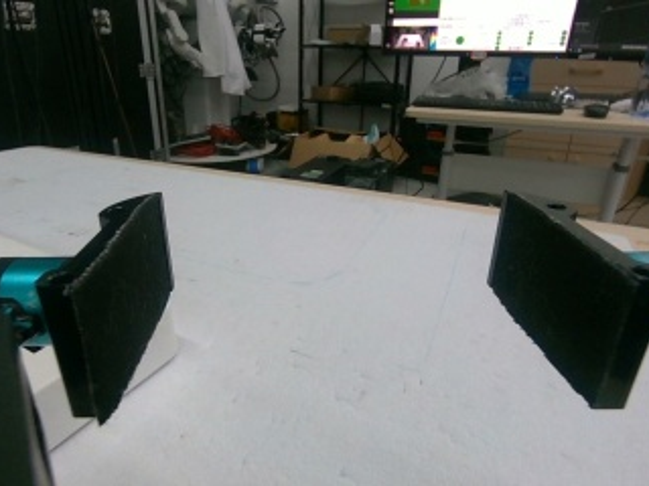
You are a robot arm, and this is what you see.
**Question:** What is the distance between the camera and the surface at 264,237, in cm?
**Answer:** Looks like 36.2 cm.

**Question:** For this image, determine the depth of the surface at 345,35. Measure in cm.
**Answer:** I'd estimate 308.6 cm.

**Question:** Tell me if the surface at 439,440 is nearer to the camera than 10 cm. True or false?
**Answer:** false

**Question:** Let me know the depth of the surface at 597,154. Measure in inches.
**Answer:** That's 79.7 in.

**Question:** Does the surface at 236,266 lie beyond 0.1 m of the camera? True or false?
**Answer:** true

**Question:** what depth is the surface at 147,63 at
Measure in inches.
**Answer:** Around 93.3 in.

